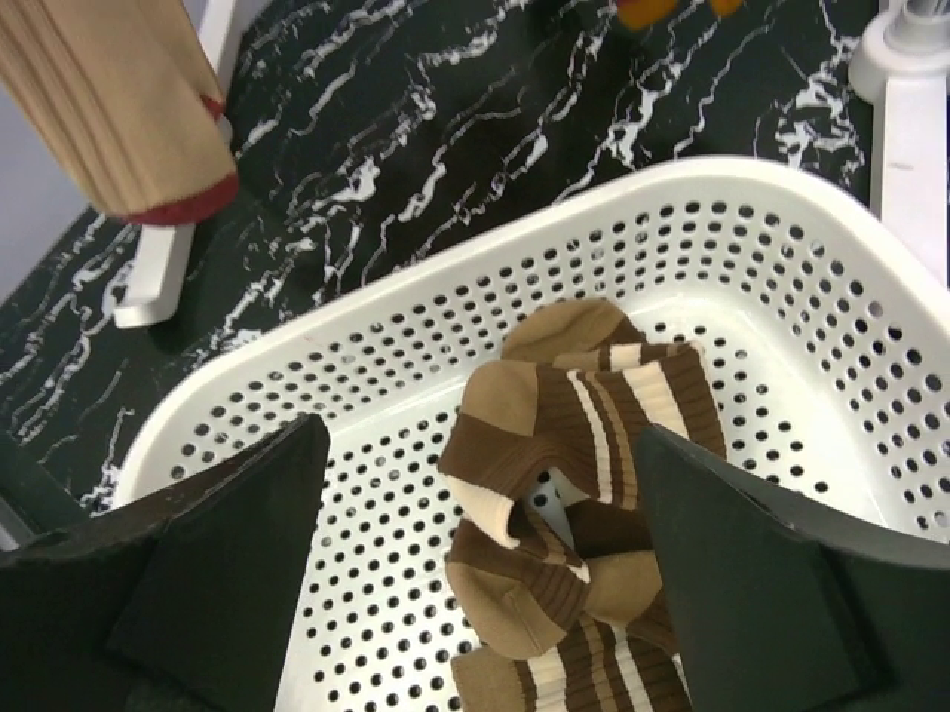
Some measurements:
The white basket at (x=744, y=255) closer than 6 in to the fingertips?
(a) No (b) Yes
(a) No
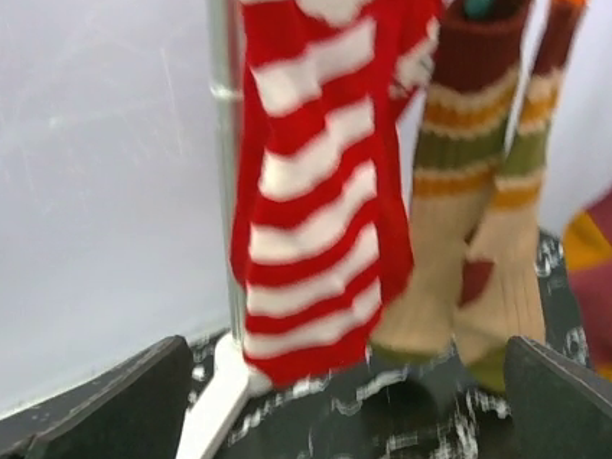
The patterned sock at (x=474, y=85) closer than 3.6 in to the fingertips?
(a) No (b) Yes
(a) No
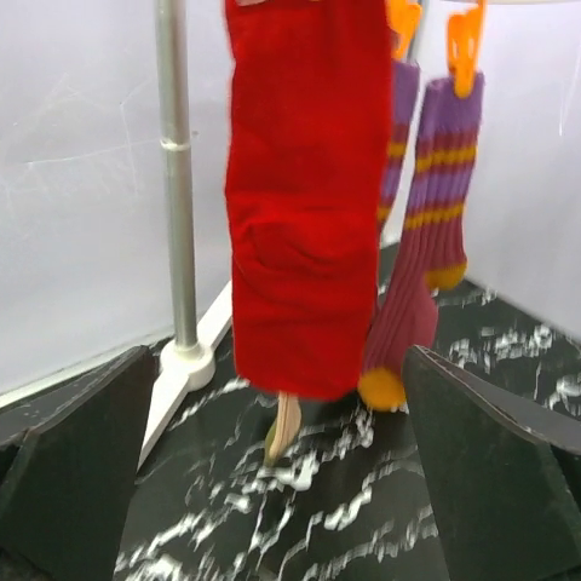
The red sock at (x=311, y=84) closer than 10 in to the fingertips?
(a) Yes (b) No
(a) Yes
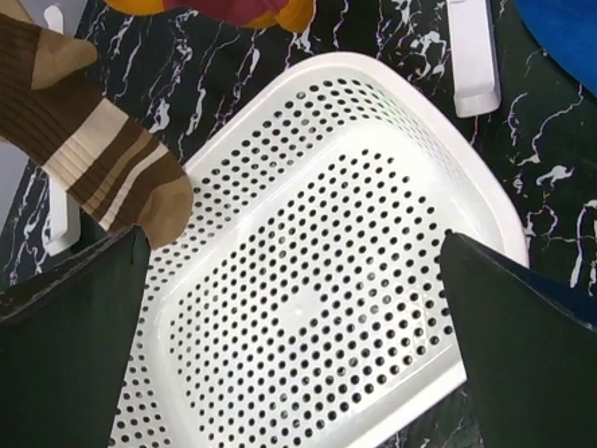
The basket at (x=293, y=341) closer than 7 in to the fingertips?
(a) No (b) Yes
(a) No
